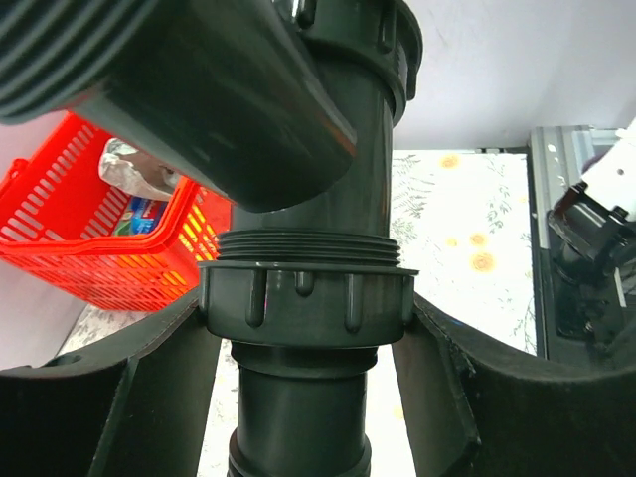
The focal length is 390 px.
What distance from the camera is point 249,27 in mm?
69

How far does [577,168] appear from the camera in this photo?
61.2 cm

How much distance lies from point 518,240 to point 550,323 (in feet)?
0.431

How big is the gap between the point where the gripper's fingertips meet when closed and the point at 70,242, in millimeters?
384

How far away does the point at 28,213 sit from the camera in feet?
1.845

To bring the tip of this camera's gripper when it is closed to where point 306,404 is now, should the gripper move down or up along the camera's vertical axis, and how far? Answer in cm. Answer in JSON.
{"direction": "down", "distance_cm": 2.5}

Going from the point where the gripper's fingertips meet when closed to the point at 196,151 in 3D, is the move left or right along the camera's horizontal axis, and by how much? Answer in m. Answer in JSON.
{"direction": "left", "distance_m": 0.022}

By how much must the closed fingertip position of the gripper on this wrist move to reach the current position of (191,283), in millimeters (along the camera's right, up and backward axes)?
(-149, -35, -344)

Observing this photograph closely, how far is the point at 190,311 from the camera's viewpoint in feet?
0.356

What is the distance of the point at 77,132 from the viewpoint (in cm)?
64.4

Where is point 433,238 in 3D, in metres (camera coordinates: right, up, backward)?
(0.190, 0.005, -0.599)

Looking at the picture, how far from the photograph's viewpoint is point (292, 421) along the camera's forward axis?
0.104m

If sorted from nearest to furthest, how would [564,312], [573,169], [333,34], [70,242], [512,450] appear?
1. [512,450]
2. [333,34]
3. [70,242]
4. [564,312]
5. [573,169]

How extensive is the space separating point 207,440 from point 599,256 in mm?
512

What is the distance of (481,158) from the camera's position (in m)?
0.677

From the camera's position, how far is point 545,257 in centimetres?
53.2

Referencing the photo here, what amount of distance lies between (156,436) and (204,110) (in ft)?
0.227

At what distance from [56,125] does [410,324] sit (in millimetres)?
732

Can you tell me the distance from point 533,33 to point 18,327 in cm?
90.0

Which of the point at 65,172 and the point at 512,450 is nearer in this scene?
the point at 512,450

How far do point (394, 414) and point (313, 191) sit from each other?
436 millimetres

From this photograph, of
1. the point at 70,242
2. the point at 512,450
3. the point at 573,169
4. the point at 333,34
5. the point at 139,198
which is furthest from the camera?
the point at 139,198

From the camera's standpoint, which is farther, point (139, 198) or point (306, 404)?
point (139, 198)

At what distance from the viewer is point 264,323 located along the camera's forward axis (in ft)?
0.308

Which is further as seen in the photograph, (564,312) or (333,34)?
(564,312)

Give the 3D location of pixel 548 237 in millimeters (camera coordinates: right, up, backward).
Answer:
(339, 7, -551)

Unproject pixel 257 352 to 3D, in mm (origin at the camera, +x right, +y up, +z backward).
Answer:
(-14, -29, -102)
